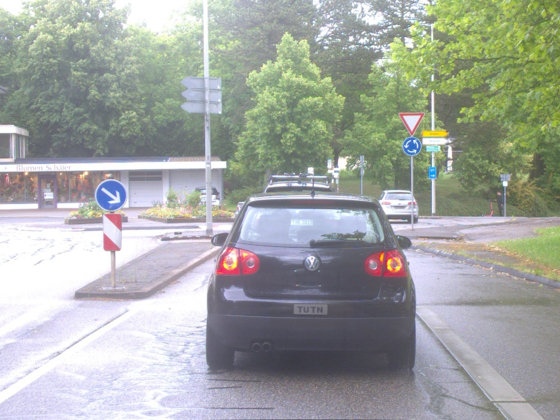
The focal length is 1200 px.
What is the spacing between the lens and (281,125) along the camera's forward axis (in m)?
71.7

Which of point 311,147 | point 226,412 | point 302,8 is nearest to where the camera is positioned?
point 226,412

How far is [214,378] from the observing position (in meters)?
9.54

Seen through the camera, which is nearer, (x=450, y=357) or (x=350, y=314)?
(x=350, y=314)

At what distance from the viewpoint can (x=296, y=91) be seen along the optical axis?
237ft

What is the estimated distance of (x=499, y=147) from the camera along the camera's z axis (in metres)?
79.2

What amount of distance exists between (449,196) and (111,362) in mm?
68546

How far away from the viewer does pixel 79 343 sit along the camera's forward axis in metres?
11.4

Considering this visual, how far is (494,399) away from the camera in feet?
28.6

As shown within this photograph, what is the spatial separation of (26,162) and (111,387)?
72038mm

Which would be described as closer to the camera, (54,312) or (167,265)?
(54,312)

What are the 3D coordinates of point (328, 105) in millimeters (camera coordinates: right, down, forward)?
(2906, -6227, 71681)

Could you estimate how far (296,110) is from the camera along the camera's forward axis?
7185 centimetres

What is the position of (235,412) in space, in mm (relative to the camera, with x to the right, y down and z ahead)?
(-299, 1358, 8108)

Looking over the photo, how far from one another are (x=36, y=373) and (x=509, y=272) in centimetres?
1345

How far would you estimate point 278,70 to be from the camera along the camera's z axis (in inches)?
2894

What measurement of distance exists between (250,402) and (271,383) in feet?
2.65

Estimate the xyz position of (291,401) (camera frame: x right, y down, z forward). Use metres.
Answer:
(0.09, 1.38, 8.73)

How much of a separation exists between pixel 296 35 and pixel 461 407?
2615 inches

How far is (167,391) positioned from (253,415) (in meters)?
1.20

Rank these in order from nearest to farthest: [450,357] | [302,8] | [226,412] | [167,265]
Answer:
[226,412], [450,357], [167,265], [302,8]

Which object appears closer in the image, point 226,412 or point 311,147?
point 226,412

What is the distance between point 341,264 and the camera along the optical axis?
30.2 feet
